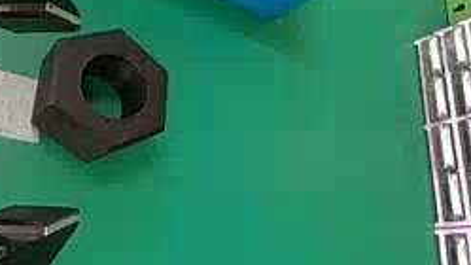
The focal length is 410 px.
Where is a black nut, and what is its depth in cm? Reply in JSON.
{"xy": [104, 55], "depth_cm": 30.4}
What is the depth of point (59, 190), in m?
0.30
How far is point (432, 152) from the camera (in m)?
0.66
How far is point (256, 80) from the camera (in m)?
0.46
